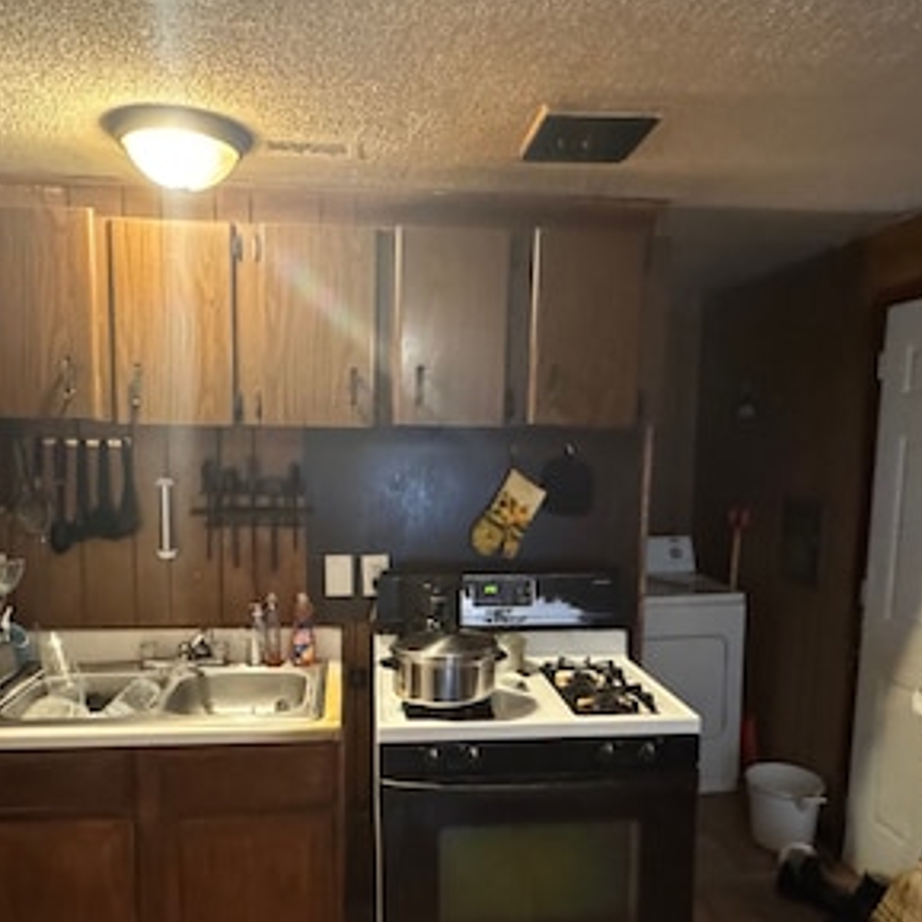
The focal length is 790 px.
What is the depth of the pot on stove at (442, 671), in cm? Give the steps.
Endpoints: (384, 659), (501, 659)
Physical size: about 29.0 cm
Apparent size = 501 - 384 = 117 px
Distance from the camera = focal length * physical size / apparent size = 790 * 29.0 / 117 = 195.8 cm
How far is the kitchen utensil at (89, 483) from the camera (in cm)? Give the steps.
Endpoints: (88, 439), (86, 540)
Physical size: about 30.4 cm
Apparent size = sqrt((88 - 86)^2 + (540 - 439)^2) = 101 px
Distance from the camera = focal length * physical size / apparent size = 790 * 30.4 / 101 = 237.8 cm
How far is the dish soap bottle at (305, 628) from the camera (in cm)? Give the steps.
Endpoints: (300, 591), (304, 667)
Physical size: about 23.0 cm
Apparent size = sqrt((304 - 300)^2 + (667 - 591)^2) = 76 px
Distance from the camera = focal length * physical size / apparent size = 790 * 23.0 / 76 = 239.1 cm
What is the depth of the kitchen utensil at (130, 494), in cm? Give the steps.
Endpoints: (128, 436), (128, 538)
Physical size: about 31.0 cm
Apparent size = 538 - 436 = 102 px
Distance from the camera = focal length * physical size / apparent size = 790 * 31.0 / 102 = 240.1 cm
